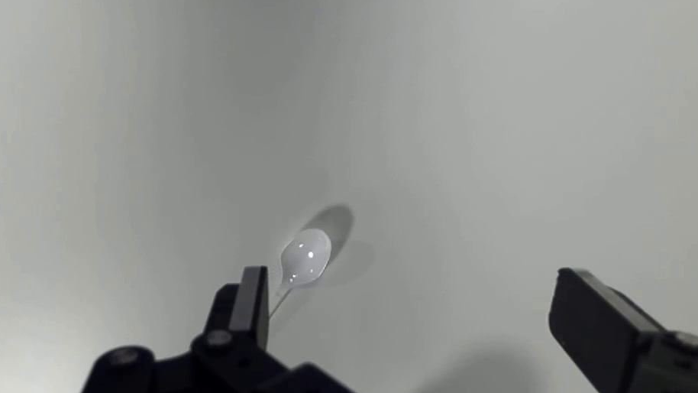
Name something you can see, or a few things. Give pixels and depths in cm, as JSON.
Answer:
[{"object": "loose white spoon", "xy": [305, 256], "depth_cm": 42.6}]

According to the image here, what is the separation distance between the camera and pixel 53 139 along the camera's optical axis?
41.2cm

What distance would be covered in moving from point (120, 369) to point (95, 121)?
1.181ft

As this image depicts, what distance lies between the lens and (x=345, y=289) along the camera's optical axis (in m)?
0.432

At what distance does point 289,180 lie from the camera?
0.416 metres

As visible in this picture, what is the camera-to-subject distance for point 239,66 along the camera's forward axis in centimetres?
40.0

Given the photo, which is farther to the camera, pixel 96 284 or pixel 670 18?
pixel 96 284

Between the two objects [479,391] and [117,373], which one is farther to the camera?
[479,391]

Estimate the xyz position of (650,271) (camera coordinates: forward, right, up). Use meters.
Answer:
(0.424, 0.232, -0.059)

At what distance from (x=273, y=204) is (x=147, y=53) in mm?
153

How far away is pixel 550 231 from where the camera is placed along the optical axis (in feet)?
1.377

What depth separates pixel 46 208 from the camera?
1.387 feet

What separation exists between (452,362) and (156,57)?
34.4cm

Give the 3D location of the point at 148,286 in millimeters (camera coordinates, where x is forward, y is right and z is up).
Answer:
(434, -173, -77)

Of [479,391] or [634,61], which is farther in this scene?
[479,391]

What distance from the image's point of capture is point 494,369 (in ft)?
1.449

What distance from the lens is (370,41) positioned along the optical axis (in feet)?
1.300

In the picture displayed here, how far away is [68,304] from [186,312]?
0.107 meters
